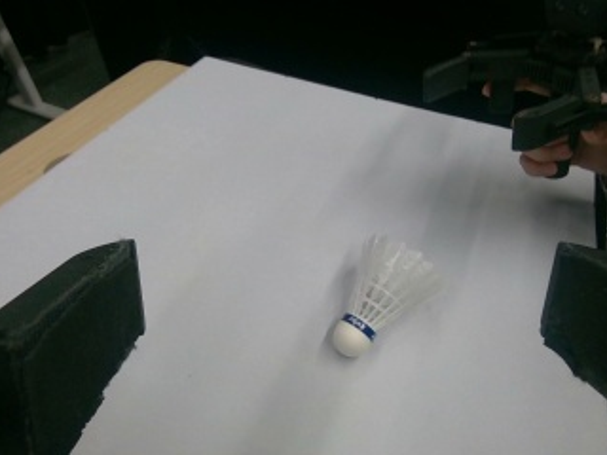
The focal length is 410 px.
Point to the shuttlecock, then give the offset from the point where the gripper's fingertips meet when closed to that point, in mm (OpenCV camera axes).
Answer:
(384, 292), offset (46, 40, 177)

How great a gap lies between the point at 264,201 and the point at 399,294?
0.521 ft

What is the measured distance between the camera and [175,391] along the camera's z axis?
0.26m

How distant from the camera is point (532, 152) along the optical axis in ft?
1.05

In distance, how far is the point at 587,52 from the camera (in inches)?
10.64

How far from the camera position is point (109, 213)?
37.1 centimetres

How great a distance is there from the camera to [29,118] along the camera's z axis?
1.75 m

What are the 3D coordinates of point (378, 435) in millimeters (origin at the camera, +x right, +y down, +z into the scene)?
(45, 126, 249)

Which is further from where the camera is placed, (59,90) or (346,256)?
(59,90)

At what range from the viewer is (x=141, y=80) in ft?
1.92

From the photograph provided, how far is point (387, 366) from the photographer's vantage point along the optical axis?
0.28 metres

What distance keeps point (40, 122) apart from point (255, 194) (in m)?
1.76

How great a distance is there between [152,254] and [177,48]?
1.28m

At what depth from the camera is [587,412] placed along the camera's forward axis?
10.26 inches

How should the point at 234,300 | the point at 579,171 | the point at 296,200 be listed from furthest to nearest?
the point at 579,171, the point at 296,200, the point at 234,300

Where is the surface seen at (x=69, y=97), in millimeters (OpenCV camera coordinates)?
(-1079, -598, 1877)

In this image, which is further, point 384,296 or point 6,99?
point 6,99

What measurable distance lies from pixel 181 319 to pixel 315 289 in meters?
0.10
